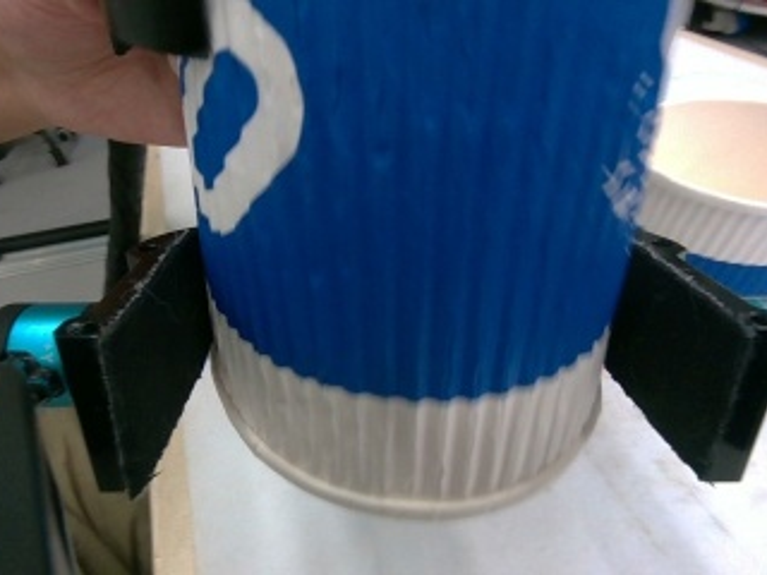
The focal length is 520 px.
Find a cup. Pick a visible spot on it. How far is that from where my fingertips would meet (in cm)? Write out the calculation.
Where the fingertips would meet: pixel (398, 317), depth ≈ 11.2 cm
Cup: pixel (418, 132), depth ≈ 6.0 cm
Forward = object depth − fingertip depth = 6.0 − 11.2 = -5.2 cm
Right of the fingertips ≈ -0.2 cm
Down from the fingertips ≈ -2.4 cm
Straight-line distance = √(forward² + right² + down²) = √((-5.2)² + (-0.2)² + (-2.4)²) = 5.7 cm
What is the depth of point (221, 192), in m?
0.077
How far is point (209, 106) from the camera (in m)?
0.072
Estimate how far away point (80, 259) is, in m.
1.341
